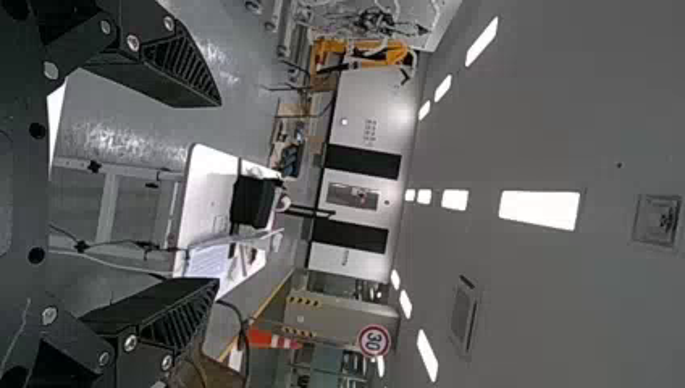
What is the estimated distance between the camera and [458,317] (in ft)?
14.140

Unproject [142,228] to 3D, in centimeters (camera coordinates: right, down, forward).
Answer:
(-116.3, 21.0, 202.1)

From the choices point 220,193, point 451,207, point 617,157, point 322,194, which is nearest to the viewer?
point 220,193

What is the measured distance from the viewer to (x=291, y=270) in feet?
28.958

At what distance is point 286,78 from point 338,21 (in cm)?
110.1

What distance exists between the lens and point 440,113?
7592 mm

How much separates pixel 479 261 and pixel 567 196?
1696mm

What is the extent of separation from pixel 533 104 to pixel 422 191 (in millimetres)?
4887

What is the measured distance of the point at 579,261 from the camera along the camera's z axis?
2255 millimetres

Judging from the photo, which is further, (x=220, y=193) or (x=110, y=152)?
(x=110, y=152)

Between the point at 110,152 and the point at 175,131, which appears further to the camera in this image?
the point at 175,131

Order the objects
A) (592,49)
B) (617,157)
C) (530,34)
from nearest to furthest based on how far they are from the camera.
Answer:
(617,157)
(592,49)
(530,34)

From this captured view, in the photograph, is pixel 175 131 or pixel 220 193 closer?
pixel 220 193

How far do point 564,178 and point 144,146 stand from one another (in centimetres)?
284.6

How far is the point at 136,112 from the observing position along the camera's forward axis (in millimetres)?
1860

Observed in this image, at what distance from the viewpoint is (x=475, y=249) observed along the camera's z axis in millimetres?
4142

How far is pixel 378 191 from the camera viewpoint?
414.75 inches

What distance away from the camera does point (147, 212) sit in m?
2.044

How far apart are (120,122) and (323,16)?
3.680 metres

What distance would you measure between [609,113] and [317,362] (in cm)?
999.3

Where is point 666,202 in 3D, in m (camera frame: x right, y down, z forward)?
(1.558, 0.049, 1.669)

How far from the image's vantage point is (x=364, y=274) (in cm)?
1050.5

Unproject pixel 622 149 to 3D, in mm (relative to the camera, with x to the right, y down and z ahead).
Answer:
(1645, -254, 2035)
